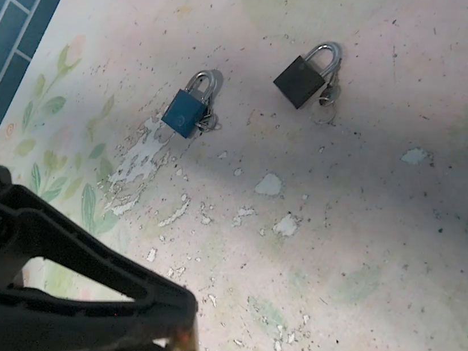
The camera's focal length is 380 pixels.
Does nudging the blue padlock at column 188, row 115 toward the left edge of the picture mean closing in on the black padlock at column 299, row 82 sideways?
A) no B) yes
A)
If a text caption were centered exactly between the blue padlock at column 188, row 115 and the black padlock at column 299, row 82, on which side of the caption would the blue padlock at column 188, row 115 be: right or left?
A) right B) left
B)
